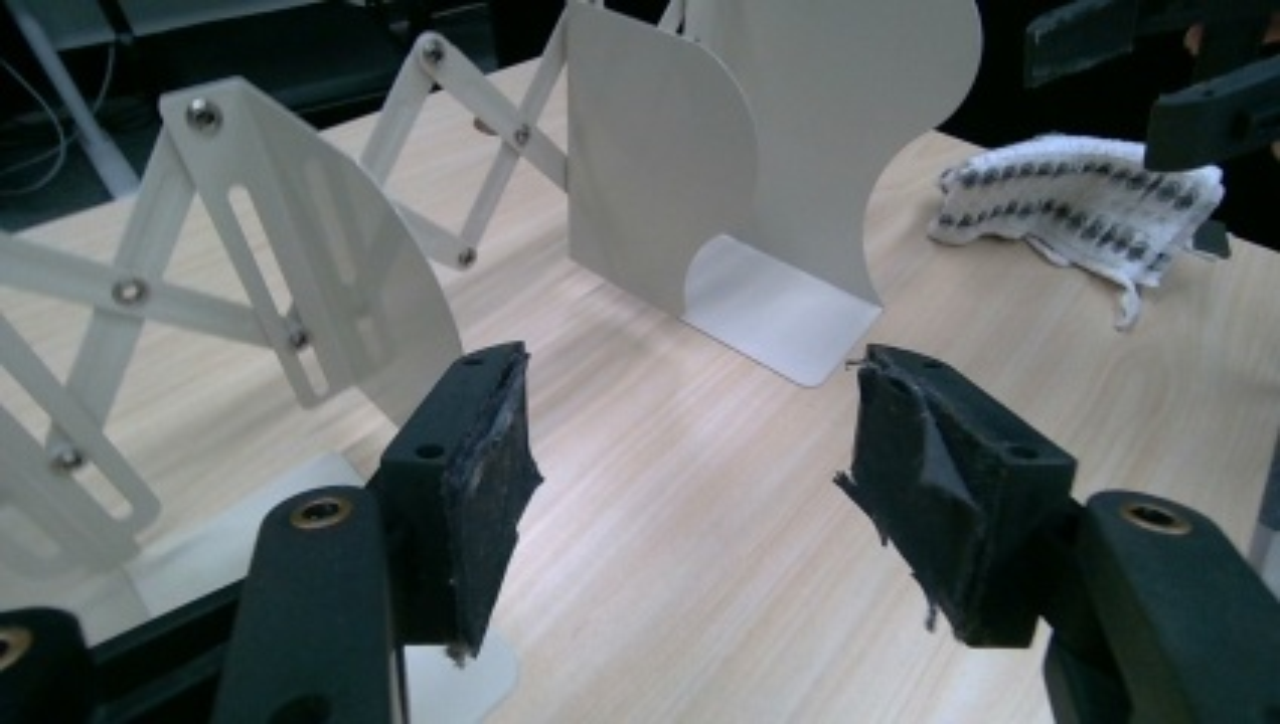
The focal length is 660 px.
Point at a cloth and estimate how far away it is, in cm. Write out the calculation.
Location: (1082, 206)
Edge pixels: (979, 157), (1178, 252)
Span in pixels = sqrt((1178 - 979)**2 + (252 - 157)**2) = 221 px
True span ~ 13.2 cm
Depth = focal length * true span / span in pixels = 660 * 13.2 / 221 = 39.4 cm
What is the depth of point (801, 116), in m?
0.339
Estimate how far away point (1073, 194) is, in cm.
39.6
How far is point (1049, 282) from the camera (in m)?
0.400
